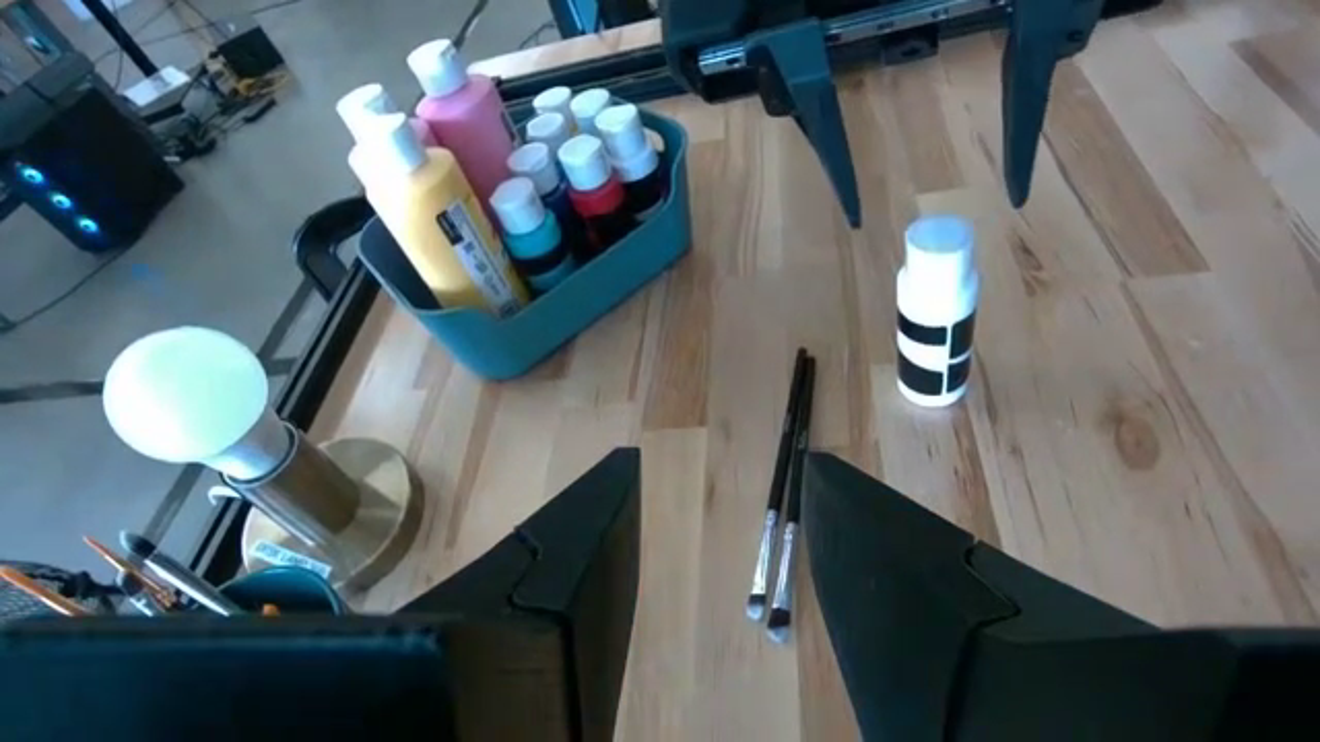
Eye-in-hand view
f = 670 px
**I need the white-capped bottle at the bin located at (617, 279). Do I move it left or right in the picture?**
left

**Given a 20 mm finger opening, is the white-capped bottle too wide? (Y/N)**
Y

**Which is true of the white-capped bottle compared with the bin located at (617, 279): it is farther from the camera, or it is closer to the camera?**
closer

